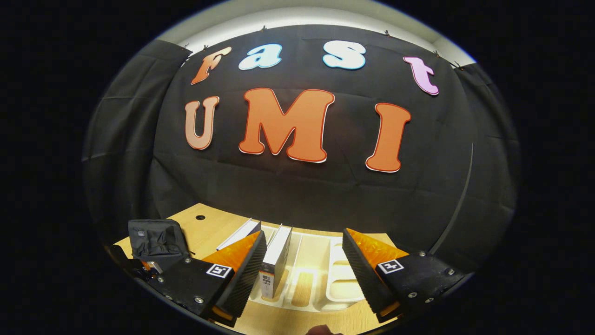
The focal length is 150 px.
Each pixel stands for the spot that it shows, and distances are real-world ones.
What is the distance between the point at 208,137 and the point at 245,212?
46.7cm

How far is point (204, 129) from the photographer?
610mm

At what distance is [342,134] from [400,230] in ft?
1.949

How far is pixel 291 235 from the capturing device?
371mm

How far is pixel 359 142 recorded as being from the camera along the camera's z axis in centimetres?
48.5

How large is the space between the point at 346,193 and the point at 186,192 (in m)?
0.946

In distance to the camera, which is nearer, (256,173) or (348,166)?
(348,166)

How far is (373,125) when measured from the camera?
17.89 inches

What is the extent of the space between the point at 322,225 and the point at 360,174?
314 mm

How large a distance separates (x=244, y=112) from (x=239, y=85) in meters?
0.158

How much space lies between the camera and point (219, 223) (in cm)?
62.3

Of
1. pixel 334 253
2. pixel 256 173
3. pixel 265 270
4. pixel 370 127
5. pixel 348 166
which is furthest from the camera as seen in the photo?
pixel 256 173

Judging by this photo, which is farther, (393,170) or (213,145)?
(213,145)

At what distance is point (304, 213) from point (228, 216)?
16.28 inches

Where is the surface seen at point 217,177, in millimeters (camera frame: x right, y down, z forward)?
(-412, 29, 675)

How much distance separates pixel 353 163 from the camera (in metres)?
0.517

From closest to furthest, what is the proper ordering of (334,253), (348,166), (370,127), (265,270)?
(265,270) → (334,253) → (370,127) → (348,166)

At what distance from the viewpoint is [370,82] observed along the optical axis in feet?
1.333

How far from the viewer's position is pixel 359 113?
0.452m

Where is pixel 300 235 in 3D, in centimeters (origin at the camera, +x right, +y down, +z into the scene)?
(0.2, 19.0, 36.6)

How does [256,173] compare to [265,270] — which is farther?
[256,173]

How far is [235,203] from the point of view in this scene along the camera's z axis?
2.303 feet

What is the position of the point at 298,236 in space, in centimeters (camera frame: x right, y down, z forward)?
(-0.3, 19.4, 36.8)
